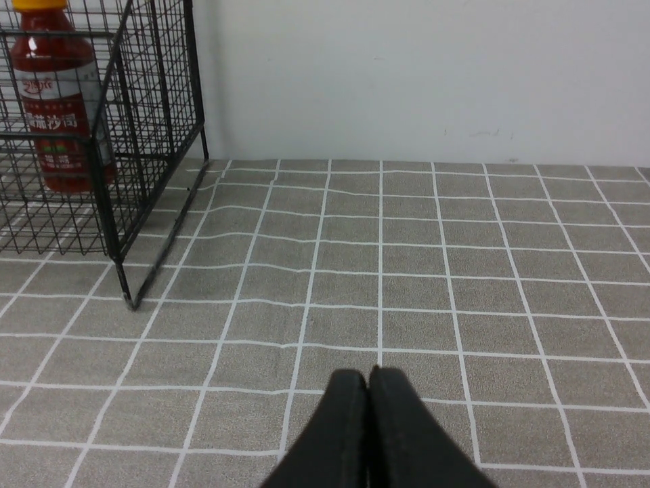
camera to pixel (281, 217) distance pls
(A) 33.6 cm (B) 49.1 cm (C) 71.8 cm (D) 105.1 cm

(B) 49.1 cm

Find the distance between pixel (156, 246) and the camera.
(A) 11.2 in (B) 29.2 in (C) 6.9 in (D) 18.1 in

(D) 18.1 in

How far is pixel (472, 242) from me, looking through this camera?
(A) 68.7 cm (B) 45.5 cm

(B) 45.5 cm

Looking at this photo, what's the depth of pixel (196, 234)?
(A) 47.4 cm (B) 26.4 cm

(A) 47.4 cm

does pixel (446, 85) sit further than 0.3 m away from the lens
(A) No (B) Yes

(B) Yes

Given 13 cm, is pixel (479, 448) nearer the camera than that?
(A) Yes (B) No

(B) No

